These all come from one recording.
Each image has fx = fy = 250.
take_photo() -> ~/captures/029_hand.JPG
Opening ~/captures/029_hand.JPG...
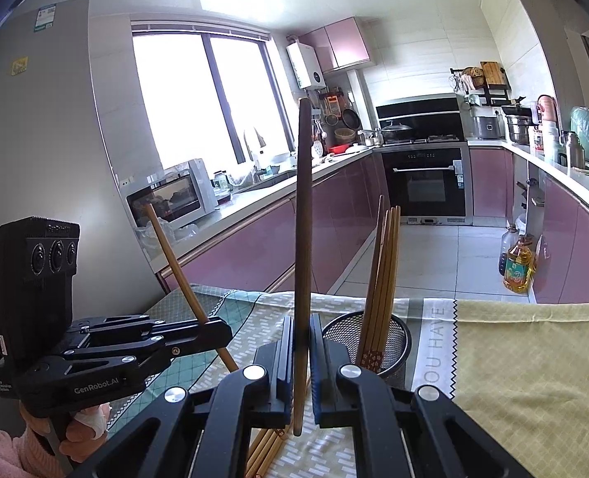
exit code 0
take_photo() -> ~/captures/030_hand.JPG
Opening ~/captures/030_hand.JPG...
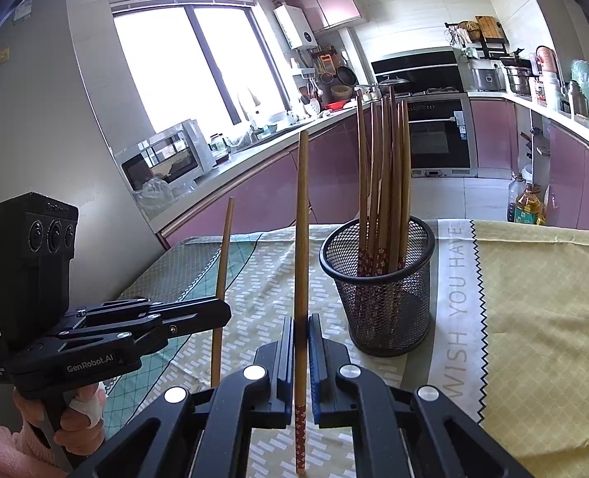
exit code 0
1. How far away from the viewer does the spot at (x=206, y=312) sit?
Depth: 0.14 metres.
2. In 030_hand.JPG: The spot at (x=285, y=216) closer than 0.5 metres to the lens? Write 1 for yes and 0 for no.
0
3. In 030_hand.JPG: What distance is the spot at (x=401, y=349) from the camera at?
It's 0.19 metres away.
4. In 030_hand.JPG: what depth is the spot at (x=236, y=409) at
Roughly 0.06 metres from the viewpoint.
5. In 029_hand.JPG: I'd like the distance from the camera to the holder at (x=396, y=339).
It's 0.21 metres away.
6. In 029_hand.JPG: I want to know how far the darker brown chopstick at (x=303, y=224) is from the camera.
The depth is 0.09 metres.
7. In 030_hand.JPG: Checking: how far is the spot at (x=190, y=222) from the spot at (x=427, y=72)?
Estimated: 2.44 metres.
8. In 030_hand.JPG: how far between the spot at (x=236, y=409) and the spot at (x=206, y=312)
Approximately 0.10 metres.
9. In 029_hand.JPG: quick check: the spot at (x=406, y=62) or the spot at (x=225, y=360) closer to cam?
It looks like the spot at (x=225, y=360) is nearer.
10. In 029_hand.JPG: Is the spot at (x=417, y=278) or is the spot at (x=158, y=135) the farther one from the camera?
The spot at (x=417, y=278) is further.
